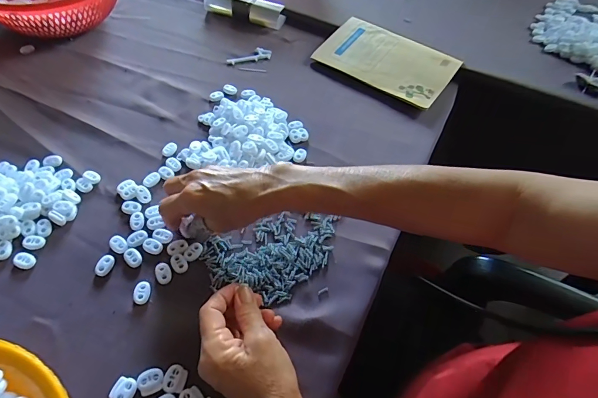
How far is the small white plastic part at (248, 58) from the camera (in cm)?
63.4
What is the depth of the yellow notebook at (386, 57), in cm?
61.5
